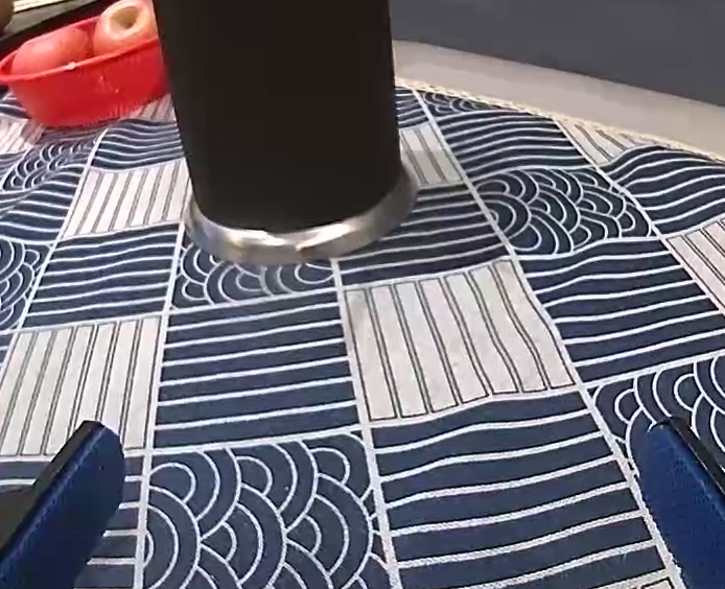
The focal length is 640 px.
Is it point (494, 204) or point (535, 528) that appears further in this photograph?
point (494, 204)

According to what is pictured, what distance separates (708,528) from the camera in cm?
8.3

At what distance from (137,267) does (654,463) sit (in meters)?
0.252

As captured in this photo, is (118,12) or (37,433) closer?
(37,433)

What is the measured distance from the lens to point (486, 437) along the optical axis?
199mm

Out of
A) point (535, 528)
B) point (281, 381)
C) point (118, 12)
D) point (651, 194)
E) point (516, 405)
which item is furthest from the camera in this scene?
point (118, 12)

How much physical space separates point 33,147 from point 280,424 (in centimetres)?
34.9

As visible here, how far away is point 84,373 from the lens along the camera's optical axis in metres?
0.239

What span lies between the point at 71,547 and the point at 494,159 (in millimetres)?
302

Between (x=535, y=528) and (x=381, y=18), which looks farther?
(x=381, y=18)

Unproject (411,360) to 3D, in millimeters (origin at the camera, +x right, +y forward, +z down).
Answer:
(17, 231, 24)

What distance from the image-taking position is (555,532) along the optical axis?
168mm

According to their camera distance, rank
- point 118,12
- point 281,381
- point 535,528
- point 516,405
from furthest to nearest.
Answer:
1. point 118,12
2. point 281,381
3. point 516,405
4. point 535,528

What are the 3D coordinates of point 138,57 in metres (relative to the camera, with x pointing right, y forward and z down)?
(-0.164, 0.426, -0.170)

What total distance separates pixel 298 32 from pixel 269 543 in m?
0.184

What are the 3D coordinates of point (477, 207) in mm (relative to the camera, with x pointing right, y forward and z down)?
(56, 308, -42)

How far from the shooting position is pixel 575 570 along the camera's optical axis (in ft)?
0.517

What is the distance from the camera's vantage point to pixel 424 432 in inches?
8.02

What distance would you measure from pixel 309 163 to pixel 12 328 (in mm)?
157

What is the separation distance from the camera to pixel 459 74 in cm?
46.3

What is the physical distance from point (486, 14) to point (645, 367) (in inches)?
13.09

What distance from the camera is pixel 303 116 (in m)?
0.256

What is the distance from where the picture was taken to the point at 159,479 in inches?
7.73
